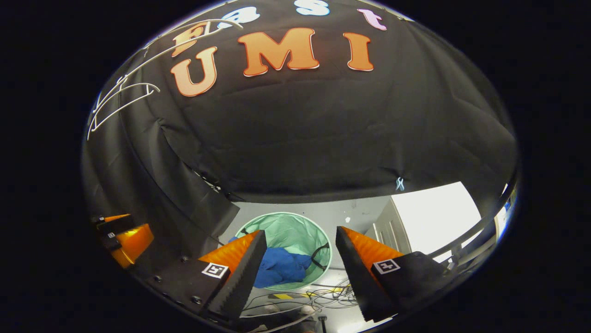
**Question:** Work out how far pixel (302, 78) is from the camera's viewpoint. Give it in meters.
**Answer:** about 0.614 m

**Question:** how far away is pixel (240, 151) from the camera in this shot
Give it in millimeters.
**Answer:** about 930 mm

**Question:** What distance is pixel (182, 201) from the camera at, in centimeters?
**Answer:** about 84.3 cm

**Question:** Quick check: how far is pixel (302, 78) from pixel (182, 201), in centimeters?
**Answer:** about 120.9 cm

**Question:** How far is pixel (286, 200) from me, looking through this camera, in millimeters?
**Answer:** about 1452 mm

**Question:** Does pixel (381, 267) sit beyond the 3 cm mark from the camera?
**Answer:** yes

